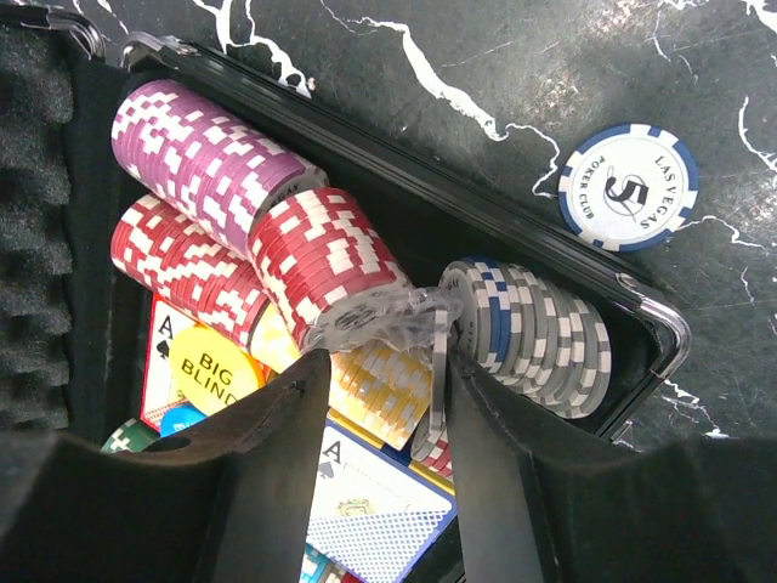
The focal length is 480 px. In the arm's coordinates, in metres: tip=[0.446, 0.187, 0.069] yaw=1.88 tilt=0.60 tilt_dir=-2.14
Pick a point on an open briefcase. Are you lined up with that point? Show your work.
Open briefcase: pixel (510, 237)
Where the gripper would land if lowered vertically: (387, 355)
Offset right in the picture ≈ 0.032 m
Offset up in the picture ≈ 0.039 m
Picture right, in the arm's axes = (cos(yaw), sin(yaw)) = (cos(1.88), sin(1.88)) = (-0.304, 0.953)
Picture up, in the arm's axes = (-sin(yaw), cos(yaw)) = (-0.953, -0.304)
Move = offset right · picture right + offset up · picture up = 0.032 · (-0.304, 0.953) + 0.039 · (-0.953, -0.304) = (-0.047, 0.019) m
Target = tip + move = (0.446, 0.187) + (-0.047, 0.019) = (0.399, 0.206) m
Length of the move = √((-0.047)² + 0.019²) = 0.051 m
Lined up (within 0.02 m)? 0.051 ≥ 0.02, so no
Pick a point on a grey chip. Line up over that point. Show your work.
Grey chip: pixel (440, 371)
Where the gripper would land if lowered vertically: (387, 355)
Offset right in the picture ≈ 0.020 m
Offset up in the picture ≈ 0.003 m
Picture right, in the arm's axes = (cos(yaw), sin(yaw)) = (cos(1.88), sin(1.88)) = (-0.304, 0.953)
Picture up, in the arm's axes = (-sin(yaw), cos(yaw)) = (-0.953, -0.304)
Move = offset right · picture right + offset up · picture up = 0.020 · (-0.304, 0.953) + 0.003 · (-0.953, -0.304) = (-0.009, 0.018) m
Target = tip + move = (0.446, 0.187) + (-0.009, 0.018) = (0.437, 0.205) m
Length of the move = √((-0.009)² + 0.018²) = 0.02012 m
Already lined up (within 0.02 m)? 0.02012 ≥ 0.02, so no
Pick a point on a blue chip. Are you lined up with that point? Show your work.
Blue chip: pixel (628, 186)
Where the gripper would land if lowered vertically: (387, 355)
Offset right in the picture ≈ 0.061 m
Offset up in the picture ≈ 0.051 m
Picture right, in the arm's axes = (cos(yaw), sin(yaw)) = (cos(1.88), sin(1.88)) = (-0.304, 0.953)
Picture up, in the arm's axes = (-sin(yaw), cos(yaw)) = (-0.953, -0.304)
Move = offset right · picture right + offset up · picture up = 0.061 · (-0.304, 0.953) + 0.051 · (-0.953, -0.304) = (-0.067, 0.043) m
Target = tip + move = (0.446, 0.187) + (-0.067, 0.043) = (0.379, 0.230) m
Length of the move = √((-0.067)² + 0.043²) = 0.080 m
Lined up (within 0.02 m)? 0.080 ≥ 0.02, so no
